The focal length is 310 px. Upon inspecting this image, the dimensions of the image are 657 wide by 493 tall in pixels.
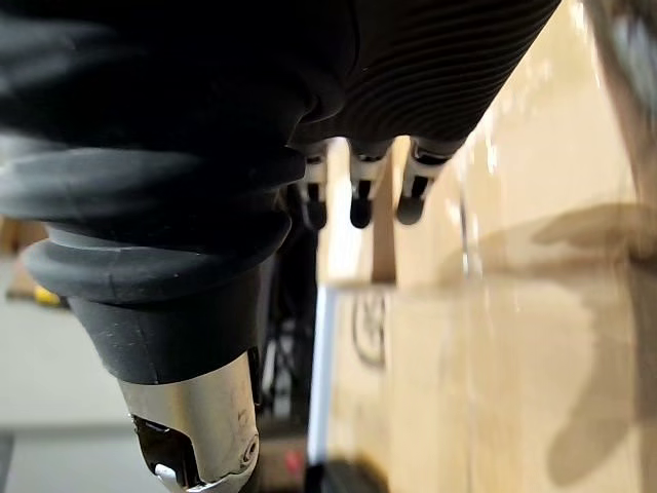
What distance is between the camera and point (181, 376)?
0.224 ft

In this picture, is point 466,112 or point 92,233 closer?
point 92,233

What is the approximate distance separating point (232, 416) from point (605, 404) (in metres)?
0.144

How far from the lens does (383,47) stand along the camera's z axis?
0.202 feet

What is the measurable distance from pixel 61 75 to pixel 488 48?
7.7 centimetres

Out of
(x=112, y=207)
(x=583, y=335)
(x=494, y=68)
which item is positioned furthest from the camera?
(x=583, y=335)

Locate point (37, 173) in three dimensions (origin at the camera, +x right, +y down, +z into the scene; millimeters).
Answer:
(-45, -13, 49)

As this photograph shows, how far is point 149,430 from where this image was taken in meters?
0.075

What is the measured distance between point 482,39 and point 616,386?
139 millimetres

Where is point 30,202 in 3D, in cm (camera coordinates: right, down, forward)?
(-4.8, -0.9, 5.0)

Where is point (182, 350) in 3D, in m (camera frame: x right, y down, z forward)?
(-0.030, 0.020, 0.065)

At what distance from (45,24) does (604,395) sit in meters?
0.192

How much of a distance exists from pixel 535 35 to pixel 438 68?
0.022 metres

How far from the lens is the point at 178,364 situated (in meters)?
0.066

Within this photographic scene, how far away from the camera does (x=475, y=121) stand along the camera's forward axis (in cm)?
8.9

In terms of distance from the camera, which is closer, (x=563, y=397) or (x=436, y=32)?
(x=436, y=32)

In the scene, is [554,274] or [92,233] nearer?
[92,233]

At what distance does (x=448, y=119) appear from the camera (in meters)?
0.088

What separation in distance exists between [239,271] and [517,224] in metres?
0.153

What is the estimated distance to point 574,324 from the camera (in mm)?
136

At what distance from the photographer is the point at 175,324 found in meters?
0.062

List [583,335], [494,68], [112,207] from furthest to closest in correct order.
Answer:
[583,335]
[494,68]
[112,207]

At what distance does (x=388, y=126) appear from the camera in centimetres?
9.1
